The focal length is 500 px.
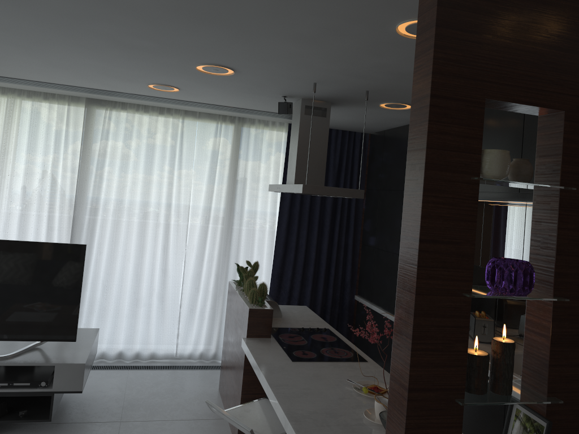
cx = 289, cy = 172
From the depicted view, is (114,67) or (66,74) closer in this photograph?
(114,67)

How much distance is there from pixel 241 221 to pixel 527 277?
160 inches

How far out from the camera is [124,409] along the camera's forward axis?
3894mm

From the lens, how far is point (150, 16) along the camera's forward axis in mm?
2341

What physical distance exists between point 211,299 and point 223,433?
170 centimetres

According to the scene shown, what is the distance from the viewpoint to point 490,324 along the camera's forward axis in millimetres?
3906

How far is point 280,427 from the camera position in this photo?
245cm

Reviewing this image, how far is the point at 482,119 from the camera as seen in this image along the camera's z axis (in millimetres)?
1423

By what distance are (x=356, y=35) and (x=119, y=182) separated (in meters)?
3.38

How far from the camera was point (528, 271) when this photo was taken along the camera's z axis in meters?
1.42

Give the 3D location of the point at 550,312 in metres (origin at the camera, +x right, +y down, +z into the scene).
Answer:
(0.77, 0.41, 1.48)

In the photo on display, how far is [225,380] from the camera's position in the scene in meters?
4.14

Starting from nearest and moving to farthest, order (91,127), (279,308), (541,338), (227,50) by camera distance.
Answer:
(541,338) → (227,50) → (279,308) → (91,127)

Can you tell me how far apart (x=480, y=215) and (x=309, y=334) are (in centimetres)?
181

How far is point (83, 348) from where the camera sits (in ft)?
12.3

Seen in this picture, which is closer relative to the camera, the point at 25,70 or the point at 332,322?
the point at 25,70

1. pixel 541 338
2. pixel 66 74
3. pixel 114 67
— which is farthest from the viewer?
pixel 66 74

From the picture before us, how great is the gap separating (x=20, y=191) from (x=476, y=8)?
4.65 meters

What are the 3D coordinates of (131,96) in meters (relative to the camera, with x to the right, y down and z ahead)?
(-1.44, -0.69, 4.54)

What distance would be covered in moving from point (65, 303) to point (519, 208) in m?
3.46

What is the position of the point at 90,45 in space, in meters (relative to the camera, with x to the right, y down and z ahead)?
(-1.17, -0.75, 2.94)

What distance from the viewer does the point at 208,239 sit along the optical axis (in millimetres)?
5222

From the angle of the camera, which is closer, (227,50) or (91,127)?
(227,50)
